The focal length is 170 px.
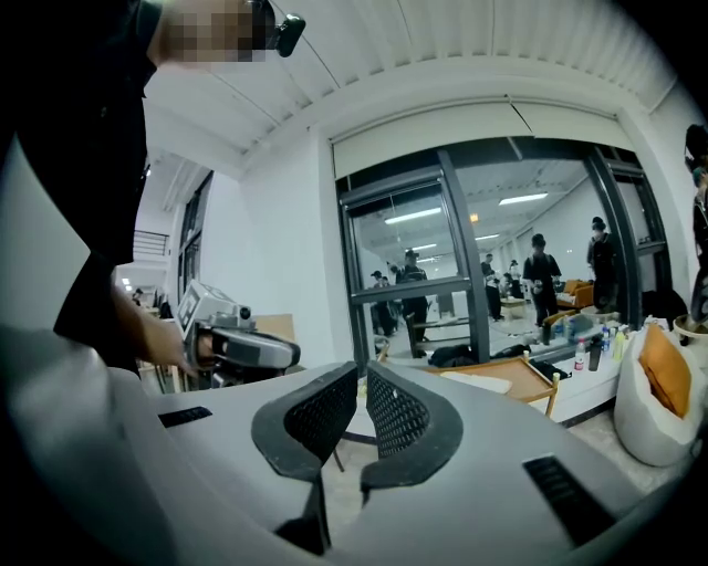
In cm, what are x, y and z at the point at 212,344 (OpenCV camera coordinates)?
(-16.5, 6.9, 14.5)

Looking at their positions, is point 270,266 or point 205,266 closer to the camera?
point 270,266

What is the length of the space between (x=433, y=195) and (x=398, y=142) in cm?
51.9

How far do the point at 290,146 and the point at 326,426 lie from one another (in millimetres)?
1954

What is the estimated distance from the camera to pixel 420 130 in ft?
3.344

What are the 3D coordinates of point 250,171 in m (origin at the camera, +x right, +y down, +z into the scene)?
(-1.270, -1.284, 1.522)

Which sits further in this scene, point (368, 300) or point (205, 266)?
point (205, 266)

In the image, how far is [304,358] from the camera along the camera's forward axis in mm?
1081

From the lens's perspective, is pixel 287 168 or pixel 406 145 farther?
pixel 287 168

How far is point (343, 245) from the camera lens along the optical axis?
1.300m

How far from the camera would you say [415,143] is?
3.404ft

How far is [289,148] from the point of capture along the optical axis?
50.43 inches

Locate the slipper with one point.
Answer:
[483, 384]

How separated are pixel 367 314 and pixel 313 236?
33.22 inches

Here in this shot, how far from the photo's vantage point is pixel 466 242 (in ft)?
3.109

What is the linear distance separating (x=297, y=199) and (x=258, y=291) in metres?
0.827

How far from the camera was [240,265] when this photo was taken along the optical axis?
56.76 inches

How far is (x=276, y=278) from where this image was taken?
121.7 cm
